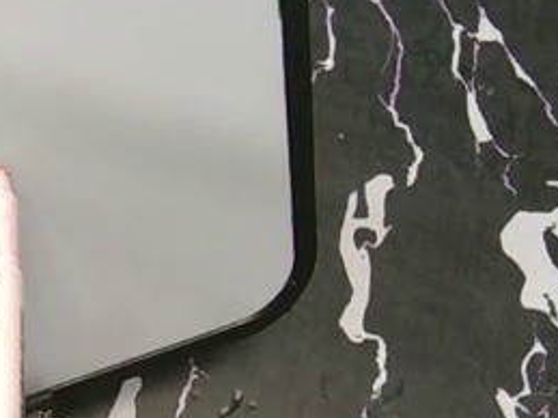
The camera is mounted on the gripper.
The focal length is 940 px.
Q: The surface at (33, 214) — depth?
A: 0.195 metres
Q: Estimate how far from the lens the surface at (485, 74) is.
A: 0.316 metres
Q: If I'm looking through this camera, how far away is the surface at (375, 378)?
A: 0.272 metres
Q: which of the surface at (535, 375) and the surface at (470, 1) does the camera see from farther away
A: The surface at (470, 1)
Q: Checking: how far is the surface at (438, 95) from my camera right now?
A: 0.309 metres
